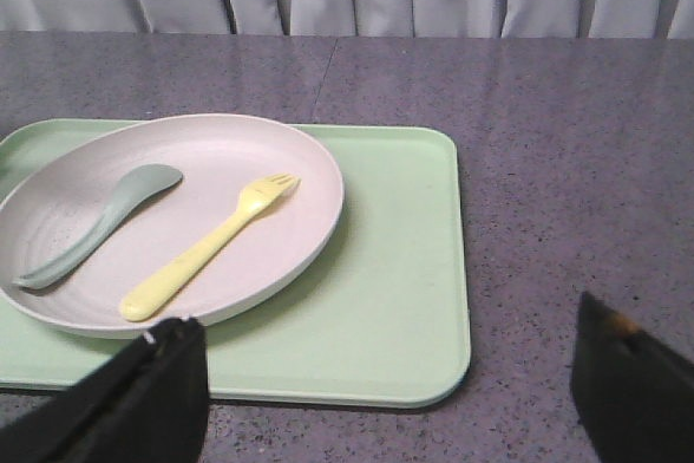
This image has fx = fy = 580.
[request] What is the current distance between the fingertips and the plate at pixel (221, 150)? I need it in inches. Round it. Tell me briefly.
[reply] Looks like 15 inches.
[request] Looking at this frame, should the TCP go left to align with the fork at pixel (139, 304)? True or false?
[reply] True
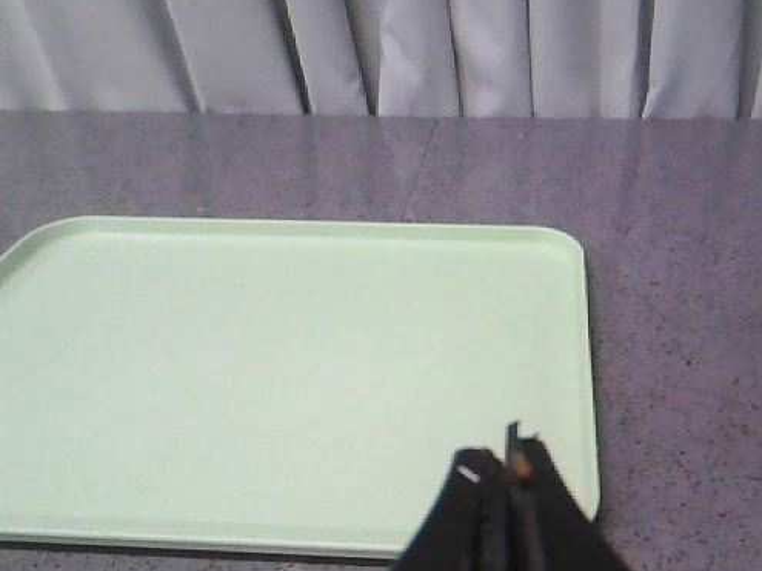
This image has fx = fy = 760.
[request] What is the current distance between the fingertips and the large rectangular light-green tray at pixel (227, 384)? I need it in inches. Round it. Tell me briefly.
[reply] Looks like 12 inches.
